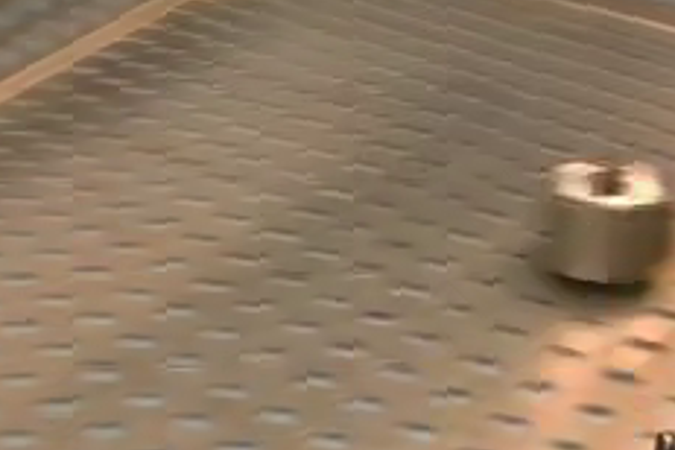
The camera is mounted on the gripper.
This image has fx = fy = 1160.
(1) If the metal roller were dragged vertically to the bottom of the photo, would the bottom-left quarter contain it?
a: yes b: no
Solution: b
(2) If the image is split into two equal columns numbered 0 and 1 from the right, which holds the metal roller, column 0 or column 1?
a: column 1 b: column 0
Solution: b
